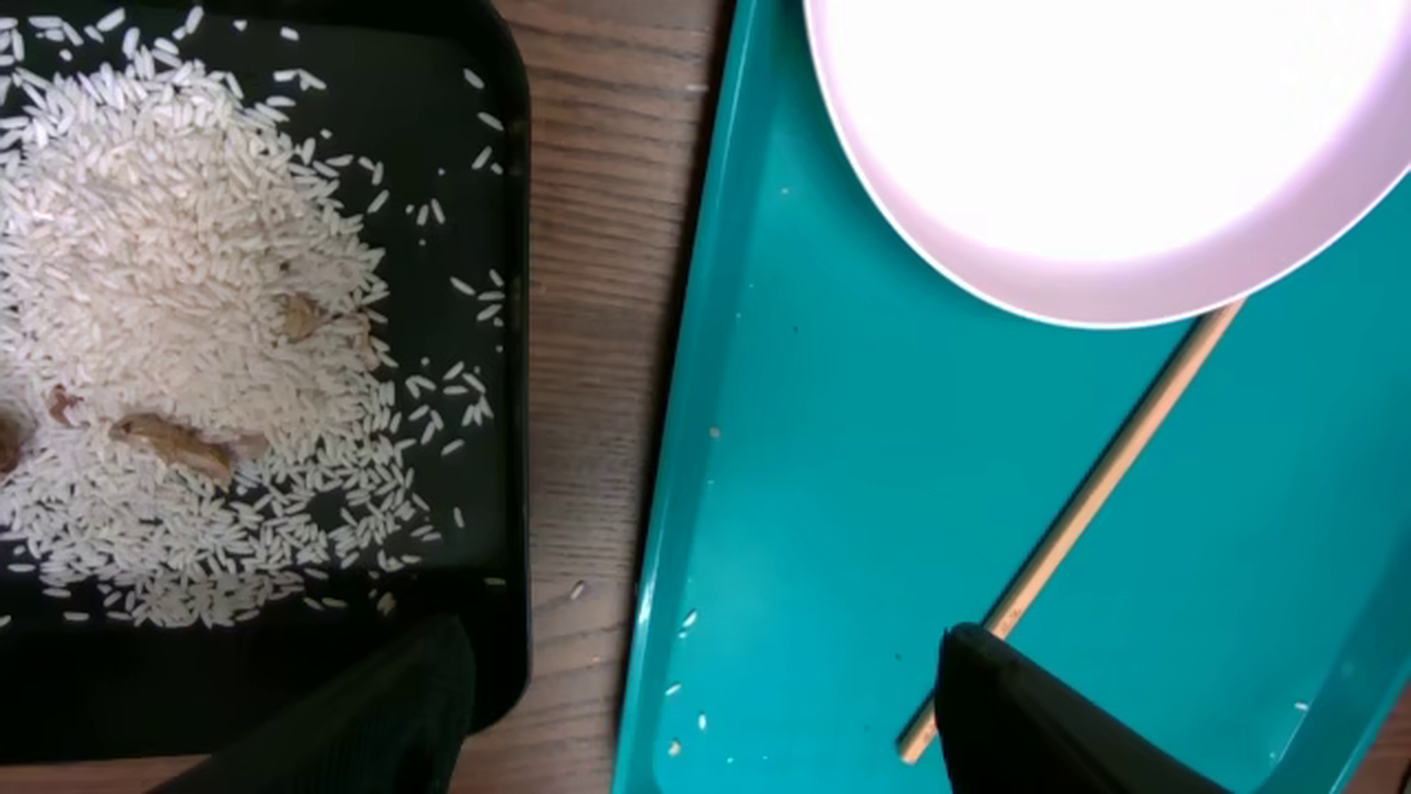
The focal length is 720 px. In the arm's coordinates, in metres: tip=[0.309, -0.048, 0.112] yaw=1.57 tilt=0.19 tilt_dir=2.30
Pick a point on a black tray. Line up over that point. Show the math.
Black tray: at (120, 691)
Going straight down, the gripper lands at: (645, 381)
Offset right in the image ≈ -0.147 m
Offset up in the image ≈ -0.079 m
Image right, in the arm's axes = (cos(yaw), sin(yaw)) = (cos(1.57), sin(1.57)) = (0.001, 1.000)
Image up, in the arm's axes = (-sin(yaw), cos(yaw)) = (-1.000, 0.001)
Move = offset right * image right + offset up * image up = -0.147 * (0.001, 1.000) + (-0.079) * (-1.000, 0.001) = (0.079, -0.147) m
New position = tip + move = (0.309, -0.048) + (0.079, -0.147) = (0.388, -0.195) m
Length of the move = sqrt(0.079^2 + (-0.147)^2) = 0.167 m
Lined up to begin with (within 0.02 m)? 0.167 >= 0.02, so no
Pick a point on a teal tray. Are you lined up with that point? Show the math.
Teal tray: at (894, 417)
Going straight down, the gripper lands at: (645, 381)
Offset right in the image ≈ 0.076 m
Offset up in the image ≈ -0.013 m
Image right, in the arm's axes = (cos(yaw), sin(yaw)) = (cos(1.57), sin(1.57)) = (0.001, 1.000)
Image up, in the arm's axes = (-sin(yaw), cos(yaw)) = (-1.000, 0.001)
Move = offset right * image right + offset up * image up = 0.076 * (0.001, 1.000) + (-0.013) * (-1.000, 0.001) = (0.013, 0.076) m
New position = tip + move = (0.309, -0.048) + (0.013, 0.076) = (0.322, 0.028) m
Length of the move = sqrt(0.013^2 + 0.076^2) = 0.077 m
Lined up (within 0.02 m)? 0.077 >= 0.02, so no
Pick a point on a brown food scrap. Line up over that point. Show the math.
Brown food scrap: at (144, 431)
Going straight down, the gripper lands at: (645, 381)
Offset right in the image ≈ -0.131 m
Offset up in the image ≈ -0.007 m
Image right, in the arm's axes = (cos(yaw), sin(yaw)) = (cos(1.57), sin(1.57)) = (0.001, 1.000)
Image up, in the arm's axes = (-sin(yaw), cos(yaw)) = (-1.000, 0.001)
Move = offset right * image right + offset up * image up = -0.131 * (0.001, 1.000) + (-0.007) * (-1.000, 0.001) = (0.007, -0.131) m
New position = tip + move = (0.309, -0.048) + (0.007, -0.131) = (0.316, -0.179) m
Length of the move = sqrt(0.007^2 + (-0.131)^2) = 0.131 m
Lined up to begin with (within 0.02 m)? 0.131 >= 0.02, so no
